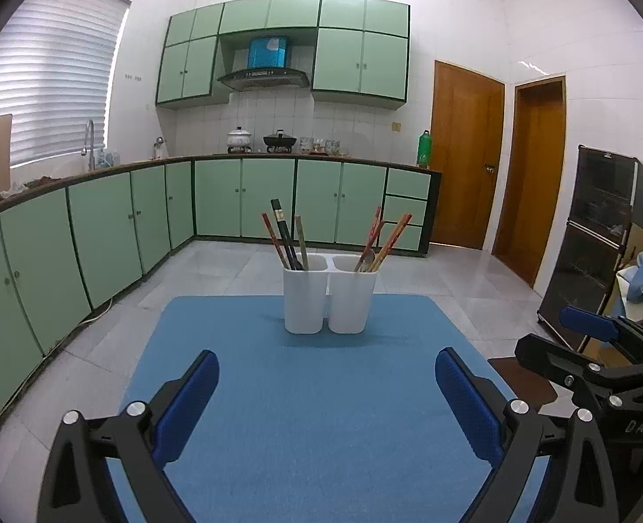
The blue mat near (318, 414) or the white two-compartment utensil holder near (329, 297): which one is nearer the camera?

blue mat

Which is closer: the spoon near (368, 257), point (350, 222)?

spoon near (368, 257)

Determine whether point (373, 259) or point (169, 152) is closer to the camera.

point (373, 259)

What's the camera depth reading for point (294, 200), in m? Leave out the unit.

2.160

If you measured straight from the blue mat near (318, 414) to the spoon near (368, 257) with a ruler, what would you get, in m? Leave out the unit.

0.261

